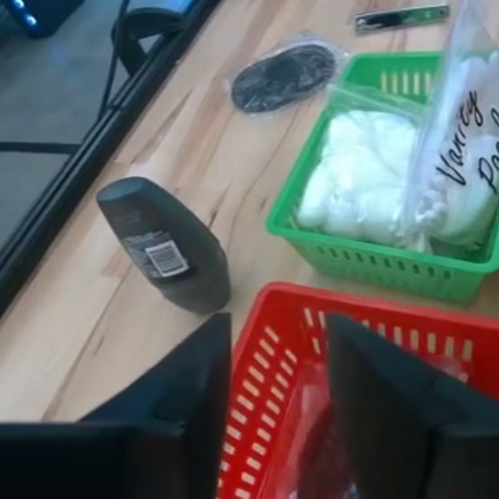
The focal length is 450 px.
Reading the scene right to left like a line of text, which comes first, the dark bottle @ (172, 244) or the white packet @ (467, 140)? the white packet
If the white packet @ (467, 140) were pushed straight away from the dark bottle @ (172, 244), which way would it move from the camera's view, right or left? right
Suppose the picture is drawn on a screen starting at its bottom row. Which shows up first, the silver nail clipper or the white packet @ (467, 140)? the white packet
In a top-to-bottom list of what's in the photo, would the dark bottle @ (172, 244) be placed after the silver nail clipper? yes
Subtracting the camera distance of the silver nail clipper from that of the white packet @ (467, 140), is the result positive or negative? negative
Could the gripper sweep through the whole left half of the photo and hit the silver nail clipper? no
